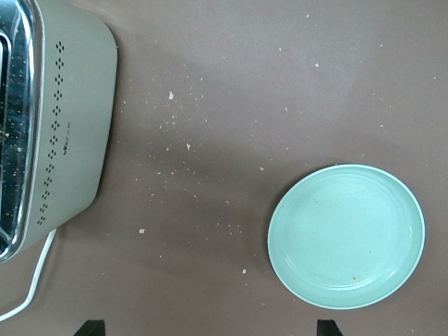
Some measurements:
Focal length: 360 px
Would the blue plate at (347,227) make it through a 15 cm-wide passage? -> no
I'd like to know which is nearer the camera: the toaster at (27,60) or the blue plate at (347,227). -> the toaster
